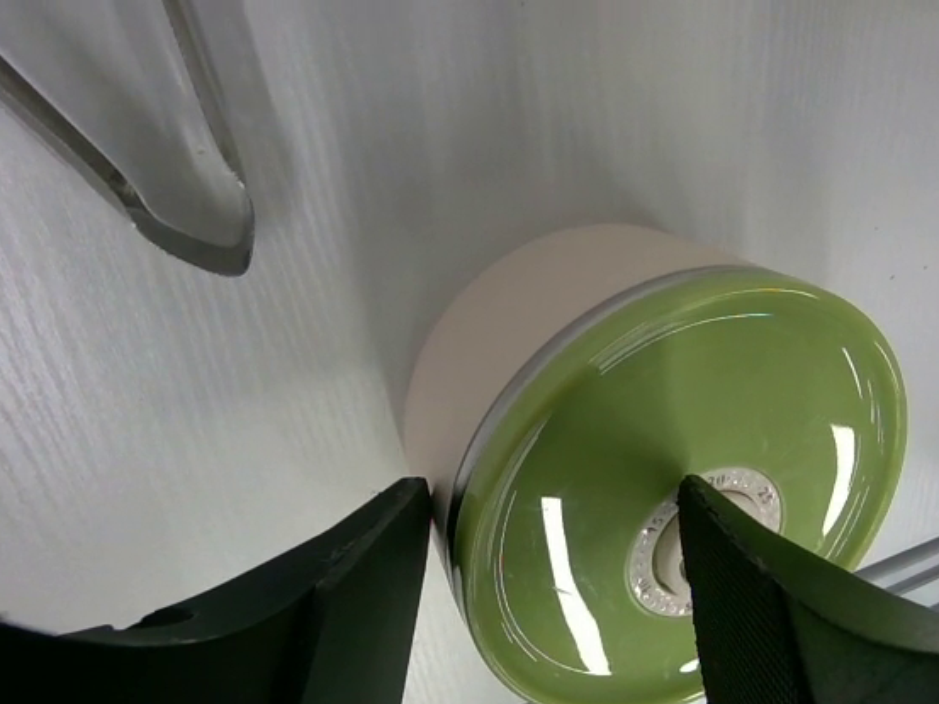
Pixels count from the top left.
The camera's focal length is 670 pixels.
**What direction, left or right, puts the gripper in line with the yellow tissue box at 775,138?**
yellow tissue box not found

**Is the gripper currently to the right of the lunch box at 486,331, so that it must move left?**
yes

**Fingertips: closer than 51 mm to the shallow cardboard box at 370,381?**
not in this picture

